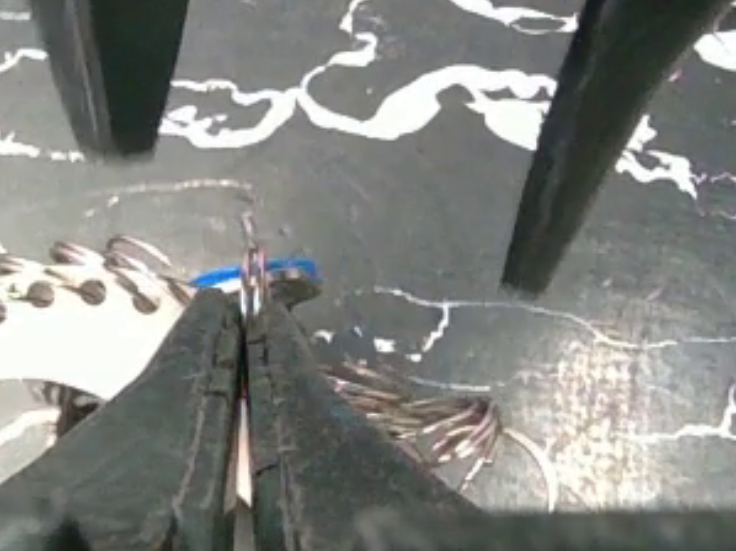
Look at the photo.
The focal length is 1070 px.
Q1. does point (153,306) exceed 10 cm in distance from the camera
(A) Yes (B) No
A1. A

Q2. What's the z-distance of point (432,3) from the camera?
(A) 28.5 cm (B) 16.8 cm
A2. A

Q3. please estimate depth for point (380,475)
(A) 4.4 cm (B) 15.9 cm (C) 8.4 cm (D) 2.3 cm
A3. C

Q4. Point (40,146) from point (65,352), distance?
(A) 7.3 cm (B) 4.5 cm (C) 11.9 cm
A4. C

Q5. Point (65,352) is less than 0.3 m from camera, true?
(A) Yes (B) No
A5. A

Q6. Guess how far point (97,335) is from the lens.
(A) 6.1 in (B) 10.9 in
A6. A

